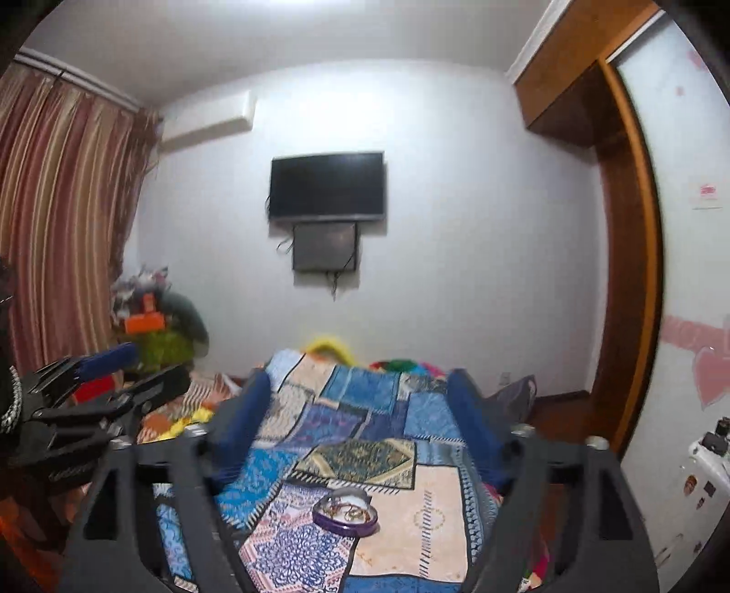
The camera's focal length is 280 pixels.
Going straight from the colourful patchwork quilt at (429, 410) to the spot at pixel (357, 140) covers 5 feet.
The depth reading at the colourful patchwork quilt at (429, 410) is 3 feet.
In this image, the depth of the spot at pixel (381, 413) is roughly 3 feet.
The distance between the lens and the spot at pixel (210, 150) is 6 feet.
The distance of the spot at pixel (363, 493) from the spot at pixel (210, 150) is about 8 feet.
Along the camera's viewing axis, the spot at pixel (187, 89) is 5 feet out.
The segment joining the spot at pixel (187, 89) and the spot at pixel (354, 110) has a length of 5 feet.
